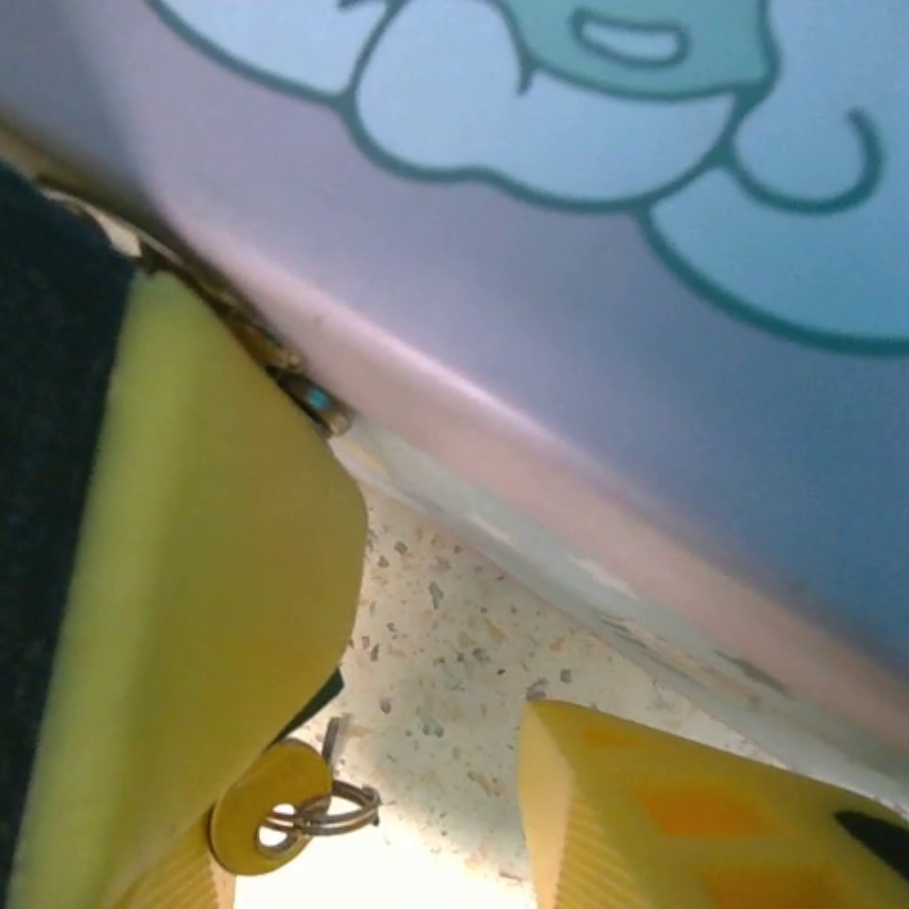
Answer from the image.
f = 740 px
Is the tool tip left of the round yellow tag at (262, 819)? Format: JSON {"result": false}
